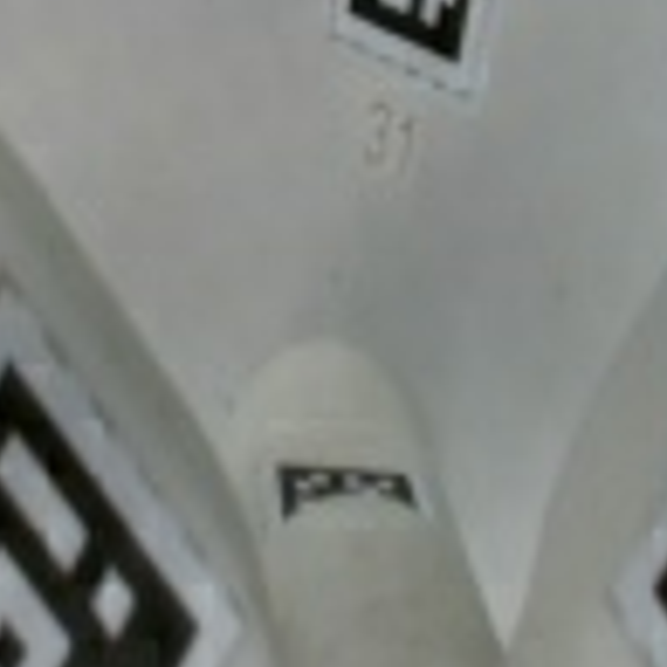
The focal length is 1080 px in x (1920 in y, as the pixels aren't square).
- point (347, 526) or point (416, 636) in front: Point (416, 636).
- point (140, 409) range from camera: 0.083m.
- depth reading for point (120, 436): 0.082m.
- point (395, 512) z-depth: 0.141m.
- point (113, 395) observed depth: 0.082m.
- depth of point (546, 471): 0.203m.
- est. distance point (416, 636) to point (113, 395): 0.042m.
